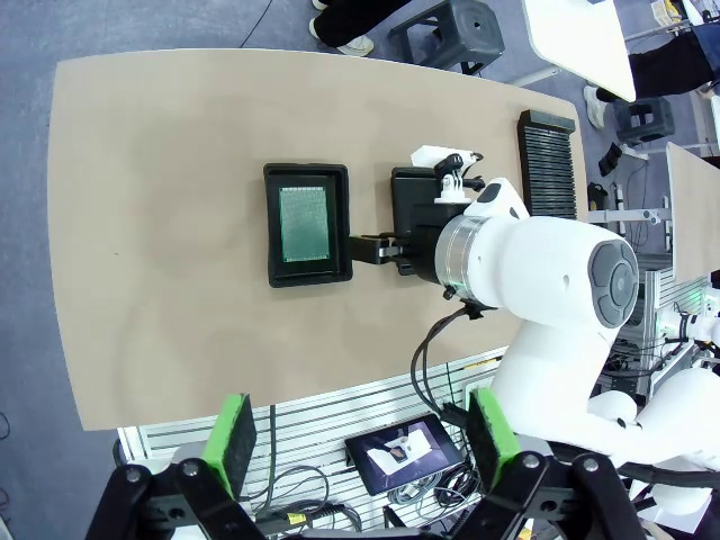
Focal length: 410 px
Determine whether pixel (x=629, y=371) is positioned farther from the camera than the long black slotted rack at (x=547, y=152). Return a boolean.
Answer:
True
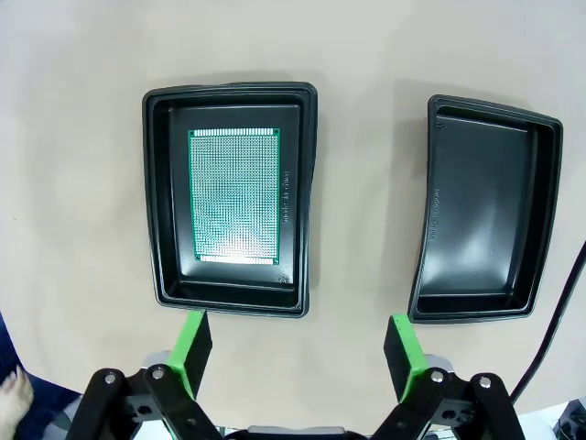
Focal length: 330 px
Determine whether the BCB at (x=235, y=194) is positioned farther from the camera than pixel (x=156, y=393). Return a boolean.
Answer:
True
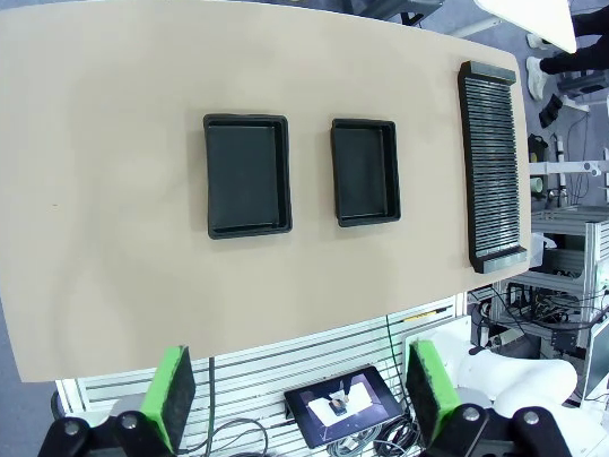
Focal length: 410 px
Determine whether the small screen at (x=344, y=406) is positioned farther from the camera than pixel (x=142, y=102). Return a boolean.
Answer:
True
